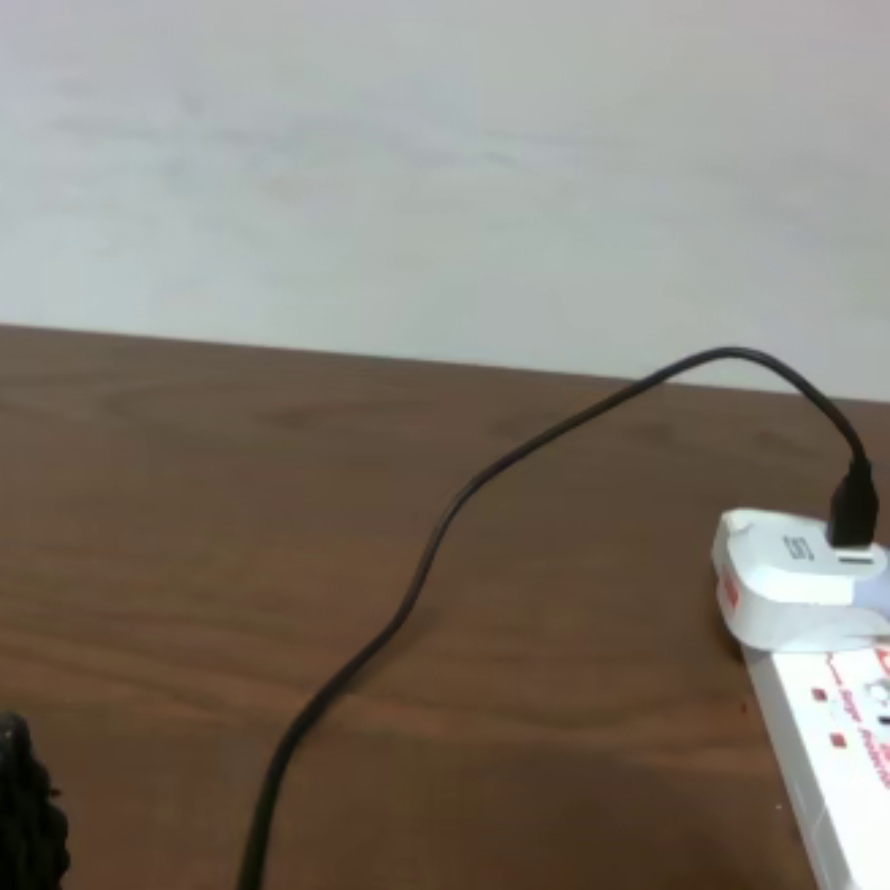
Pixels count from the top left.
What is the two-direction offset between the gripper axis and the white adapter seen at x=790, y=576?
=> 12 centimeters right; 10 centimeters down
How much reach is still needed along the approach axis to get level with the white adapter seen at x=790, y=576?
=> about 21 centimeters
